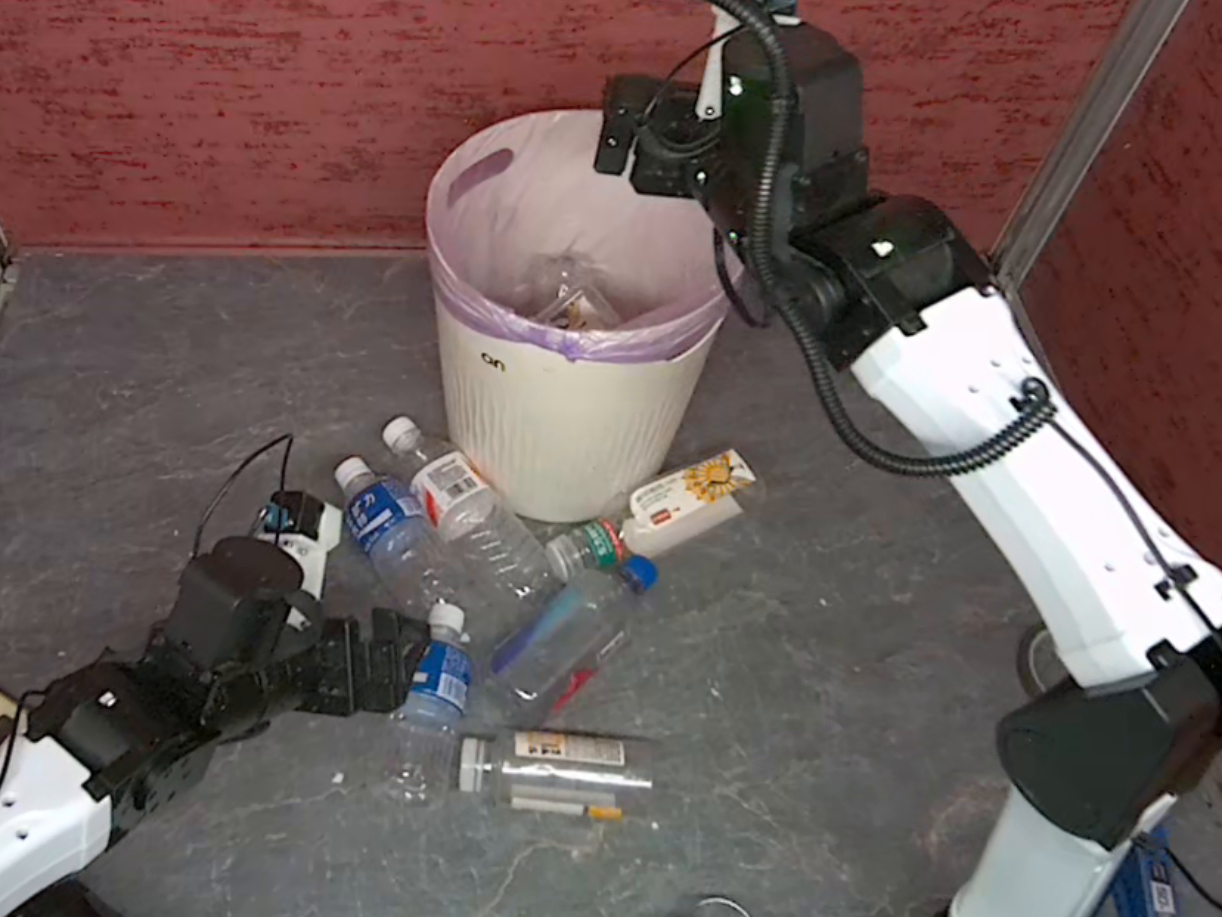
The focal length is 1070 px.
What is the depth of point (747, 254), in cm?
58.6
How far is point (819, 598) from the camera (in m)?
0.975
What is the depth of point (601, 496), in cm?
98.3
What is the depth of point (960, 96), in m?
1.093
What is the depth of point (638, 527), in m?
0.964
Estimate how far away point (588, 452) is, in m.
0.911
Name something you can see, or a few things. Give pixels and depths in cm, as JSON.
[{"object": "white ribbed waste bin", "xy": [582, 442], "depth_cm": 90.2}]
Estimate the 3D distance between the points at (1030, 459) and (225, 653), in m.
0.433
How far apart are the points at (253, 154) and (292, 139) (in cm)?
4.7
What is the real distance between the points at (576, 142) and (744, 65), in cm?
42.2
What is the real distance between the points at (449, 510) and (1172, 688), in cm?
60.3
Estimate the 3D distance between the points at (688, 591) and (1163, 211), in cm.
58.1
